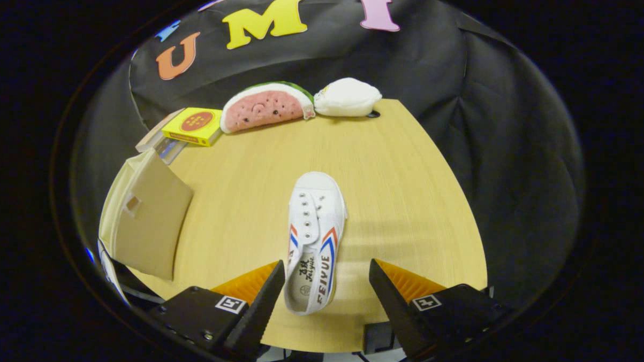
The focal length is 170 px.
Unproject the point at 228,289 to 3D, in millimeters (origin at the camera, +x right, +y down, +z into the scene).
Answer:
(-63, 80, 77)

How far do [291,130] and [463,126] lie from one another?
0.76 meters

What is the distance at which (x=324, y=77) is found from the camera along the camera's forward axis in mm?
602

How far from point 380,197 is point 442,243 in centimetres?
14.0

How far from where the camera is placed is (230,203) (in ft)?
1.00

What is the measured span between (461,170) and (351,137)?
1.945 feet

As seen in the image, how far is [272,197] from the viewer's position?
12.05 inches

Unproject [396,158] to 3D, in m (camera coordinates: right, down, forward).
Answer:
(0.162, -0.059, 0.352)

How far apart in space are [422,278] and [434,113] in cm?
92.2

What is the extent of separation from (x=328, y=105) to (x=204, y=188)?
40.6 centimetres

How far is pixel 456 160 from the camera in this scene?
0.64 meters

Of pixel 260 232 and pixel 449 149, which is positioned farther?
pixel 449 149

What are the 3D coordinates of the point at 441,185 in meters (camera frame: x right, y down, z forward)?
(0.240, 0.008, 0.287)

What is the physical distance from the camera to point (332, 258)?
7.13 inches

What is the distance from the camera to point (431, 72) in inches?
19.97

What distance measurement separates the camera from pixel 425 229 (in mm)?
225

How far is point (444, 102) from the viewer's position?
62.7cm

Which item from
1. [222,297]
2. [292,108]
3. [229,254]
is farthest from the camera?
[292,108]

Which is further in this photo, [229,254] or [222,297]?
[229,254]

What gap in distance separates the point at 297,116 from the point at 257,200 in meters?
0.32

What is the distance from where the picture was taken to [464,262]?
161 mm

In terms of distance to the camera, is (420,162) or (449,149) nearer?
(420,162)

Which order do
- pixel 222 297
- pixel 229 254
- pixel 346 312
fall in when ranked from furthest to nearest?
1. pixel 229 254
2. pixel 346 312
3. pixel 222 297
